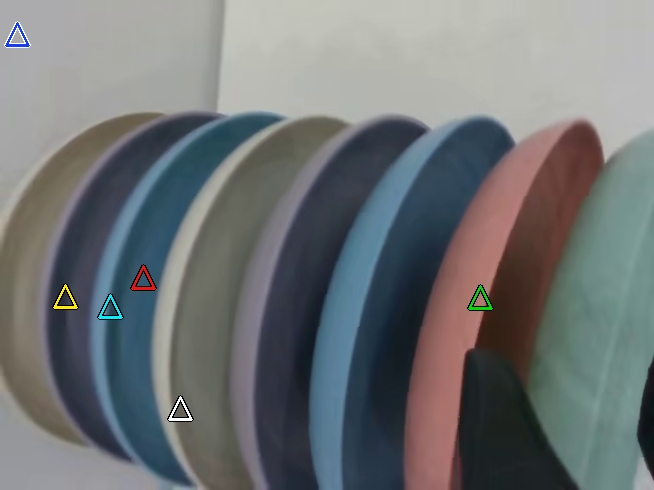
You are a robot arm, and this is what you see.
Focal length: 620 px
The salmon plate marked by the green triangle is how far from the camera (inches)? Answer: 7.0 inches
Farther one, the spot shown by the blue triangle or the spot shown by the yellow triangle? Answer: the spot shown by the blue triangle
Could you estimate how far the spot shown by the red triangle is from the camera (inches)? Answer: 10.2 inches
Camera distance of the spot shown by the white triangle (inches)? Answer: 9.6 inches
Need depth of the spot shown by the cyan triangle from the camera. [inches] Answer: 9.8 inches
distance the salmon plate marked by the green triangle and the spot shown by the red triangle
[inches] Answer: 5.7 inches
